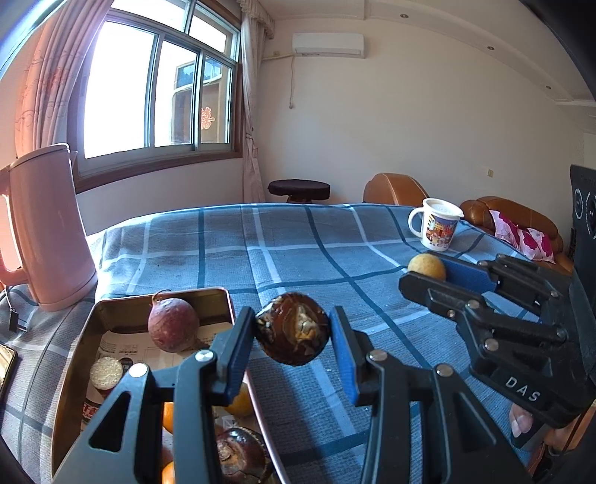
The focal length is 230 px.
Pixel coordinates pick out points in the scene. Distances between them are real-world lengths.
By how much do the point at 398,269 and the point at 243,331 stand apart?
1.051 ft

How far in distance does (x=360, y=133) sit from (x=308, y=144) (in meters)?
0.597

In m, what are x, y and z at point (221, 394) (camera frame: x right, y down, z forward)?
(-0.024, 0.047, 0.064)

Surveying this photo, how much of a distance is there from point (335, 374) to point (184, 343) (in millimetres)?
135

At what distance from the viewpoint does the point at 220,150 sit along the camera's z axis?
6.199ft

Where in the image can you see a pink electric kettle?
(48,227)

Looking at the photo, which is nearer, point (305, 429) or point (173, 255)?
point (305, 429)

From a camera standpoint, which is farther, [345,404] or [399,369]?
[345,404]

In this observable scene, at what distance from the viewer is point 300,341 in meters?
0.102

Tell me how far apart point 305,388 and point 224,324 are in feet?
0.351

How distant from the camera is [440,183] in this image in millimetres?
2119

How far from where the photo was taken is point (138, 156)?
1035mm

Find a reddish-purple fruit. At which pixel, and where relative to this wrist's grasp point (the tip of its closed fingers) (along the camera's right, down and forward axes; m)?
(173,325), offset (-0.098, 0.024, 0.035)

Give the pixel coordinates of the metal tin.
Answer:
(71, 376)

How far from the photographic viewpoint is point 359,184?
238.0 cm

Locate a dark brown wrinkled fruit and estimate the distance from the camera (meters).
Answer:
(294, 328), 0.104 meters

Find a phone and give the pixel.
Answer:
(6, 363)

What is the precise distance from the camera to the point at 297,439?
0.402ft

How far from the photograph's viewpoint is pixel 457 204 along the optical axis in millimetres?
2146

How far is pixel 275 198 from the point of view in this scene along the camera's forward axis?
2478 mm

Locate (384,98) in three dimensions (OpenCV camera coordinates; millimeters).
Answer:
(1007, -1688, 1889)

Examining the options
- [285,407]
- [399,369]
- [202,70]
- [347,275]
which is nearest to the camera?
[399,369]
